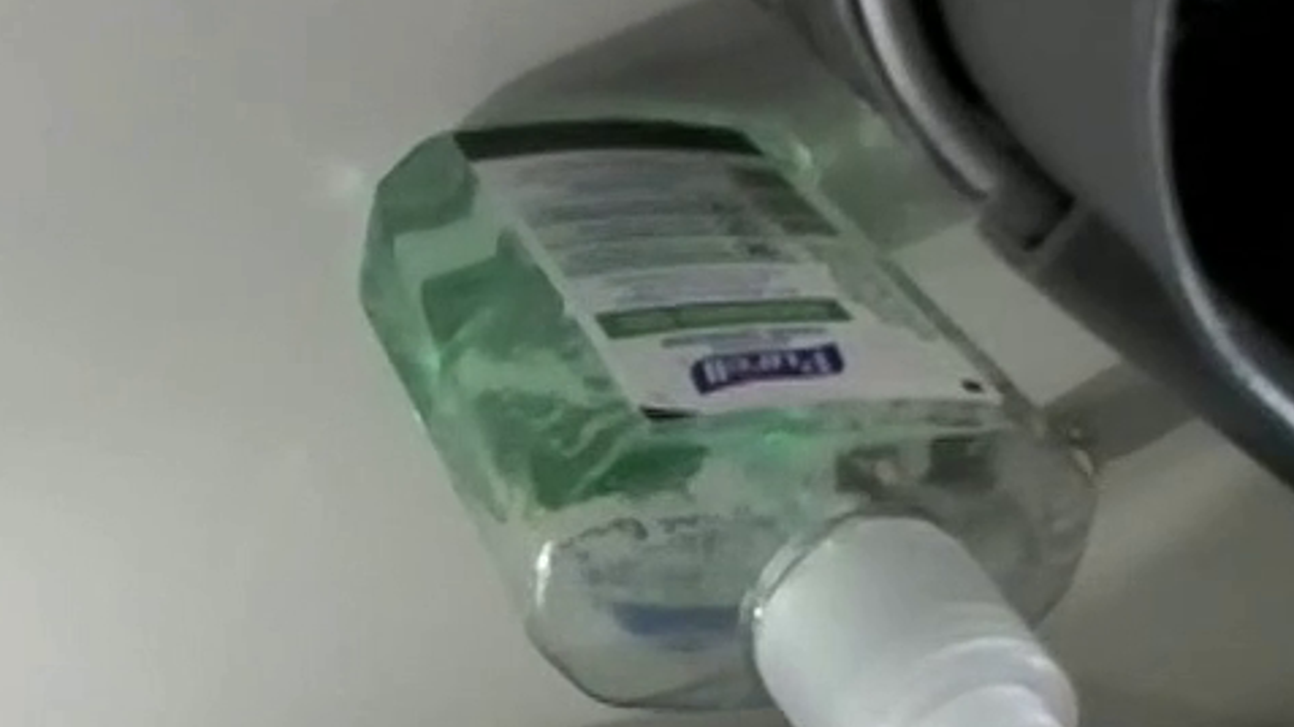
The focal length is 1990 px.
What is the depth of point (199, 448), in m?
0.317
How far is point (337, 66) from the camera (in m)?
0.287
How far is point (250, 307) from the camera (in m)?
0.305
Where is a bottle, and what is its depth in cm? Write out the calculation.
Location: (777, 500)
Endpoints: (704, 707), (1051, 429)
Size in pixels = √((1051 − 704)² + (707 − 429)²) = 445 px
Actual size ≈ 5.5 cm
Distance = focal length × actual size ÷ size in pixels = 1990 × 5.5 ÷ 445 = 24.6 cm
